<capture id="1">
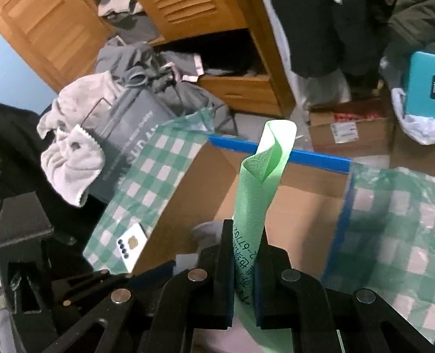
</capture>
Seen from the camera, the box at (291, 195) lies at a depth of 37.8 cm.
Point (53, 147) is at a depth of 59.0 cm.
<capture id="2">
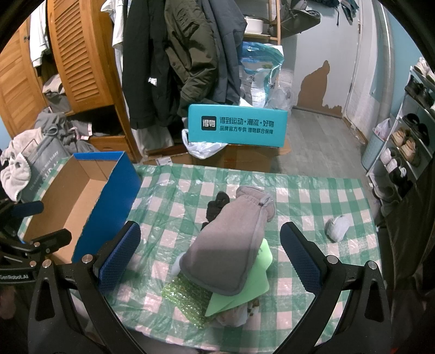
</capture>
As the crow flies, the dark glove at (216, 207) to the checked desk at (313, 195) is 24.3 cm.
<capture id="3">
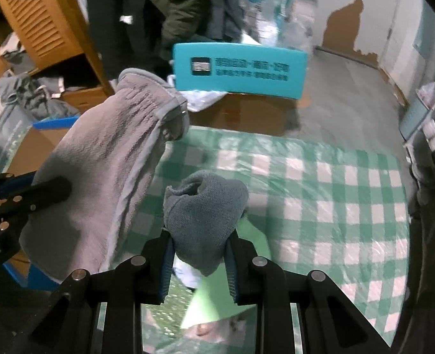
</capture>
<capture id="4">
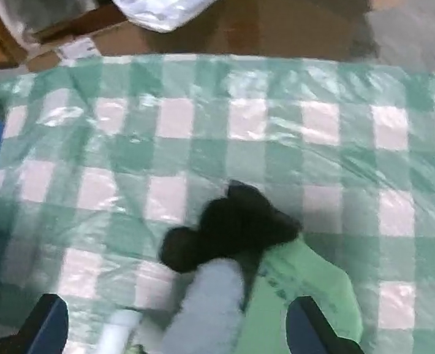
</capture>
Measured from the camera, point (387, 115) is 28.7 cm away.
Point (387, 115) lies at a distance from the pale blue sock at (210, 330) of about 21.5 cm.
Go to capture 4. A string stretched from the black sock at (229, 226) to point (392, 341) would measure 14.6 cm.
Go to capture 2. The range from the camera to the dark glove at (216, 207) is 31.9 cm.
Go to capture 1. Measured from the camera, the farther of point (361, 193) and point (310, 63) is point (310, 63).
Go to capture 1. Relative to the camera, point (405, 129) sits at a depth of 38.9 cm.
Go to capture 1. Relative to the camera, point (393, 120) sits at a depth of 54.6 cm.
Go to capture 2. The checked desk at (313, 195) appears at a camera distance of 35.5 cm.
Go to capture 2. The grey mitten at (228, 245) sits 24.6 cm from the camera.
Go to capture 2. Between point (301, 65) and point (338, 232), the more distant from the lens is point (301, 65).
